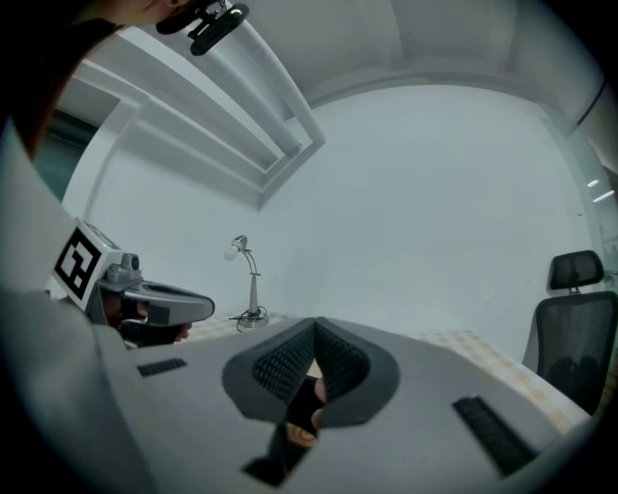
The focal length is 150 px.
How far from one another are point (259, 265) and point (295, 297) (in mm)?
348

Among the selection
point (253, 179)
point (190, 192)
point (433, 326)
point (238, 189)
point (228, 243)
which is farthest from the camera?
point (253, 179)

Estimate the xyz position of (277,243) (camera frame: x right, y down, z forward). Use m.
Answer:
(-0.223, -0.012, 0.896)

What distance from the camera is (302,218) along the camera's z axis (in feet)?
2.77

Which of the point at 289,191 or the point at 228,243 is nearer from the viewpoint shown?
the point at 228,243

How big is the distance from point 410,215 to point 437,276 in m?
0.29

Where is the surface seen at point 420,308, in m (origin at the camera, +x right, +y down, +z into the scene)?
(0.450, 0.263, 0.499)

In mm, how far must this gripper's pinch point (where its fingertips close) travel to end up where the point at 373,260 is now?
592

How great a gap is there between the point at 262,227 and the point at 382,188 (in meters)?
0.80

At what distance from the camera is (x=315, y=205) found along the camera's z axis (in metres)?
0.82

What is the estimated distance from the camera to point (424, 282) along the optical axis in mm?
512

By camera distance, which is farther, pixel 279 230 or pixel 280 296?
pixel 279 230

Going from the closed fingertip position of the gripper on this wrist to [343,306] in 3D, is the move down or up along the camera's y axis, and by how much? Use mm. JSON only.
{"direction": "down", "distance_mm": 236}

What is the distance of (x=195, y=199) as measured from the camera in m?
0.64

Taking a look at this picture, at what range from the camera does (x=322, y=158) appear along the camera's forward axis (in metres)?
0.87

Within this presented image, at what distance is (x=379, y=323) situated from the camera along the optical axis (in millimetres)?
563

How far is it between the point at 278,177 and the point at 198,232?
672 mm

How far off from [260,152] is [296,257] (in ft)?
2.88

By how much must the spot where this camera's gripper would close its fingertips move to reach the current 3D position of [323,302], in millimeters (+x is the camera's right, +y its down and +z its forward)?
(62, 232, 590)

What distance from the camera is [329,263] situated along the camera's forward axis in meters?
0.72

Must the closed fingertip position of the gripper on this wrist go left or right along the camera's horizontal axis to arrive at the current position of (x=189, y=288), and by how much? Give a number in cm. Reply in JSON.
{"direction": "left", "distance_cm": 61.1}

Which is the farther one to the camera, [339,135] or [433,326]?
[339,135]

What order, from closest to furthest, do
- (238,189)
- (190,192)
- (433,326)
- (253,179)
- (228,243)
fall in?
(433,326) → (190,192) → (228,243) → (238,189) → (253,179)

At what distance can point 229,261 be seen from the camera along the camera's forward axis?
0.80 metres

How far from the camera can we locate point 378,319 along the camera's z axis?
0.57 m

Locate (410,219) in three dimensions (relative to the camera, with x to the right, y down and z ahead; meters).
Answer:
(0.442, -0.118, 0.579)

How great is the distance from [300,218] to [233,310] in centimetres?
69.5
